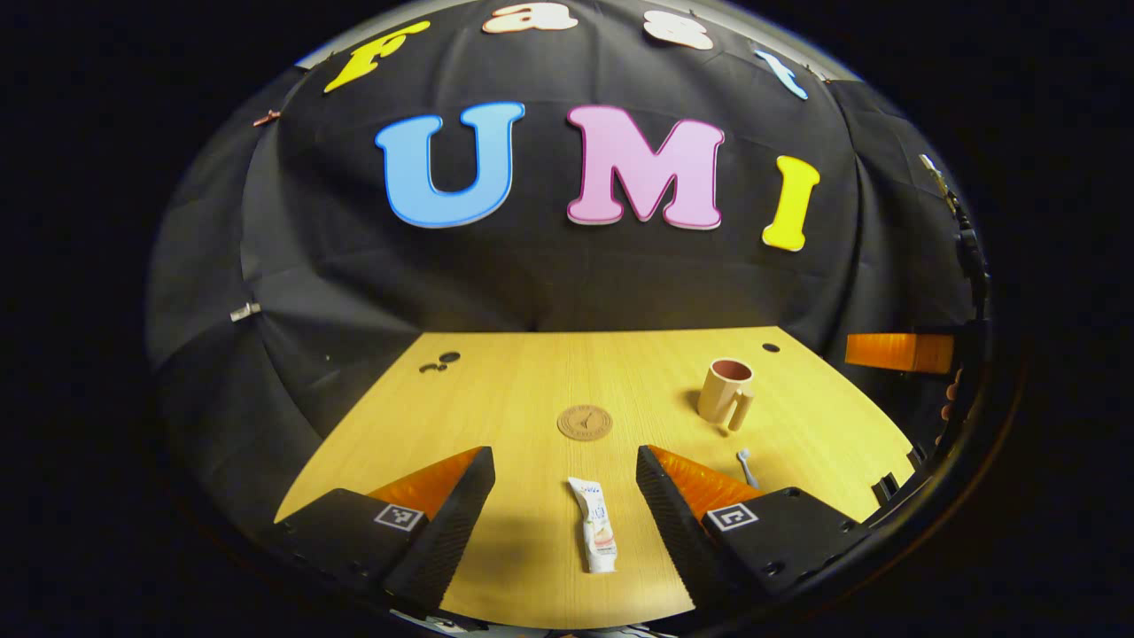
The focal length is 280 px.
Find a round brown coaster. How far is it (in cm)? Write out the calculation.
Position in the image: (585, 422)
Endpoints: (556, 423), (613, 423)
Span in pixels = 613 - 556 = 57 px
Real span ≈ 9.3 cm
Distance from the camera = focal length × real span / span in pixels = 280 × 9.3 / 57 = 45.7 cm
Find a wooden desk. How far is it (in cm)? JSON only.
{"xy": [532, 381], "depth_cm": 54.7}
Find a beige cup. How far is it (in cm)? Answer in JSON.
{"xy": [726, 393], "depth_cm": 38.6}
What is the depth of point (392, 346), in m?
0.687
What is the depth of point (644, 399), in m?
0.491
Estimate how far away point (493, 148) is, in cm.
45.1
